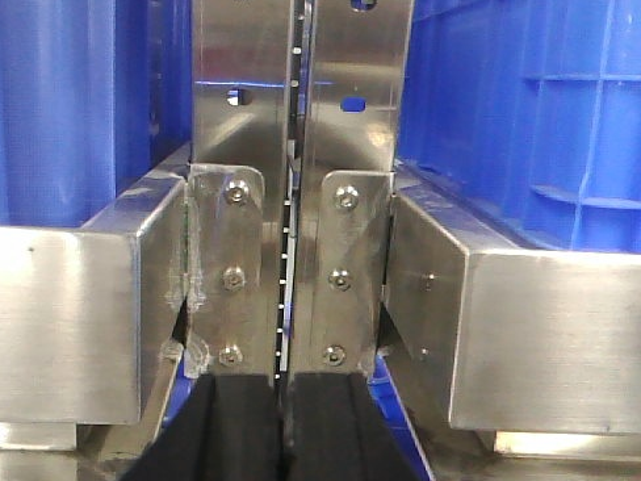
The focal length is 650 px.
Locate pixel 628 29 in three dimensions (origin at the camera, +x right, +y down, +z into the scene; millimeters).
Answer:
(121, -84, 272)

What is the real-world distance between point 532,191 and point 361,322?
0.384ft

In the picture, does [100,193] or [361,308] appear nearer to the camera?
[100,193]

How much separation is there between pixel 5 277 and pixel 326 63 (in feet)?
0.576

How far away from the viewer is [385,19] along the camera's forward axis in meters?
0.314

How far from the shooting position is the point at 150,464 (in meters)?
0.084

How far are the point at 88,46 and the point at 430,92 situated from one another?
0.335 m

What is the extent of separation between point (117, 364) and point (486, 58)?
29.4 cm

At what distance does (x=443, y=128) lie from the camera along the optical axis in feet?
1.665

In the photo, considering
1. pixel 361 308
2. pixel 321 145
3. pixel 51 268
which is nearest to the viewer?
pixel 51 268

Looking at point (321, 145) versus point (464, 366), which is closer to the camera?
point (464, 366)

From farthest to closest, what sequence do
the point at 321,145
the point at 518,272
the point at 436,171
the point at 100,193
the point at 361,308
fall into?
the point at 436,171 > the point at 361,308 > the point at 321,145 > the point at 100,193 > the point at 518,272

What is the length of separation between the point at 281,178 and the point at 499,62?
6.10 inches

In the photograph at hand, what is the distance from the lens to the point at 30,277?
8.08 inches

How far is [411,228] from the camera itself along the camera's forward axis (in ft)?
1.078

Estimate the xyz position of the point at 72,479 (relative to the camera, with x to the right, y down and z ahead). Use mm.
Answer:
(-93, 90, 244)

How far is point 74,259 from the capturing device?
20.7 centimetres

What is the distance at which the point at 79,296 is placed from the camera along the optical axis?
209 millimetres

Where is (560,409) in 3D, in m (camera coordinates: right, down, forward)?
(0.085, 0.061, 0.245)

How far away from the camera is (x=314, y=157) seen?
1.044 ft

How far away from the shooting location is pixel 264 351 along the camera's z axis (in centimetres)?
37.4

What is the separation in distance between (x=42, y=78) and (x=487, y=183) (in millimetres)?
262
